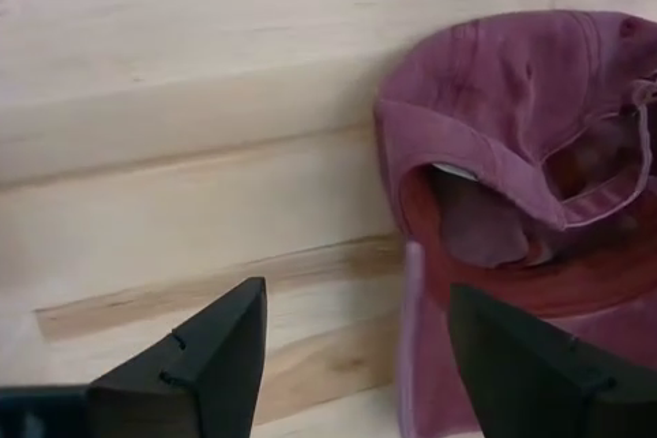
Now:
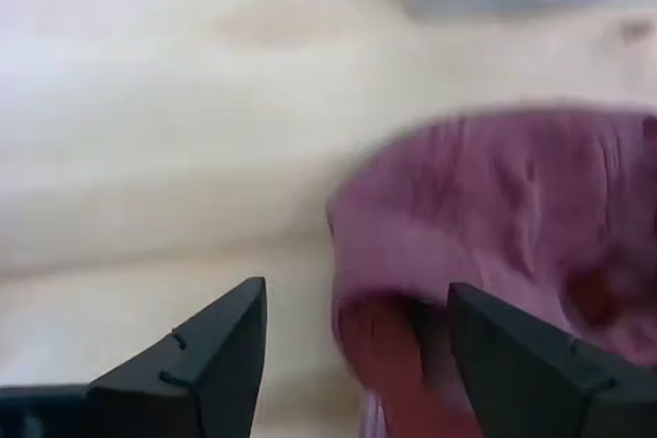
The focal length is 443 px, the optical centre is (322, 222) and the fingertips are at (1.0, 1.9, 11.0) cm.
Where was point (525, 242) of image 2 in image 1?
[520, 130]
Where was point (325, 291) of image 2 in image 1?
[368, 172]
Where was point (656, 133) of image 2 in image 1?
[630, 32]
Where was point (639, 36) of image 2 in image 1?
out of view
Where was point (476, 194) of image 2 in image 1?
[484, 90]
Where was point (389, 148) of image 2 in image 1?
[418, 50]
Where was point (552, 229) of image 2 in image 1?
[541, 119]
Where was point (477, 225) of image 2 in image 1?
[484, 117]
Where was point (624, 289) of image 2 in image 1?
[591, 166]
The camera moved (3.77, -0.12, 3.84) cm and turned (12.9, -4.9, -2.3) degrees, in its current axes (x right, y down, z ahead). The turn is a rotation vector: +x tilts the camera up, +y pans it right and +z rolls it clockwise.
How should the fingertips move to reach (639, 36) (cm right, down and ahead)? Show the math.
Same point in image 1: out of view, so can't triangulate
Depth ≈ 19.8 cm
Right of the camera ≈ 14.4 cm
Down from the camera ≈ -8.5 cm
From the fingertips = (right, down, depth) − fingertips = (14.4, -8.5, 19.8) − (1.0, 1.9, 11.0) = (13.4, -10.4, 8.8) cm
If I closed now, would that point be between the fingertips? no
